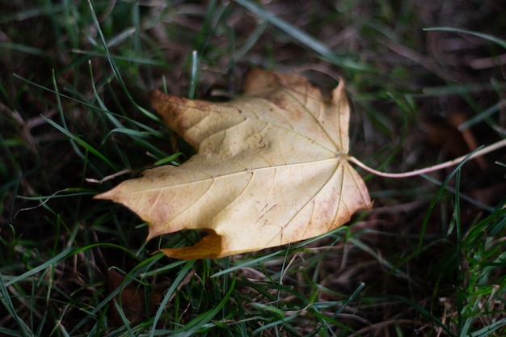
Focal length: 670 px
Q: the depth at the brown leaf fragment at (251,169), in centimeters? No need to be exact. Reply in plain English.
A: Looks like 25 cm.
